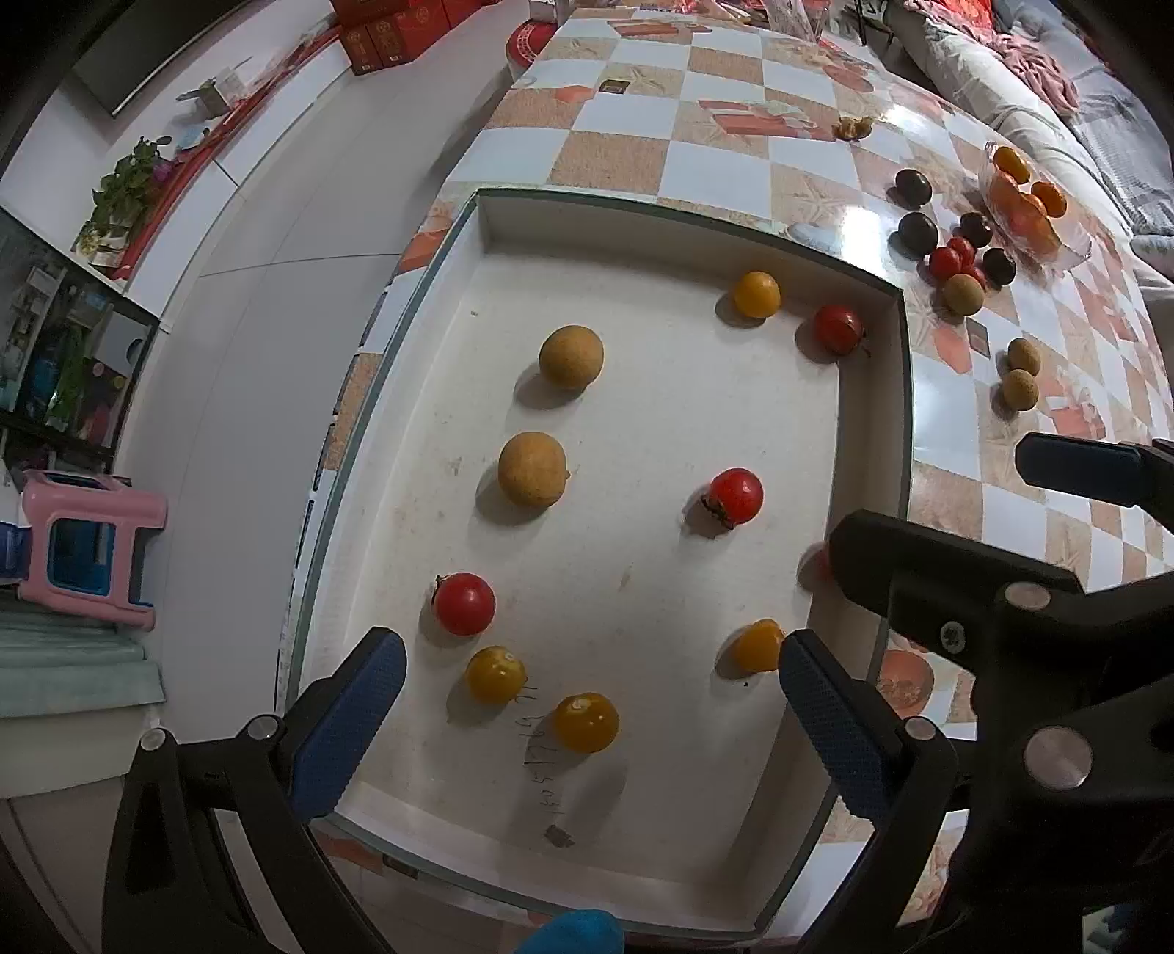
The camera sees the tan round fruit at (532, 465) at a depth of 16 centimeters.
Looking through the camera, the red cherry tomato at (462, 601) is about 15 centimeters away.
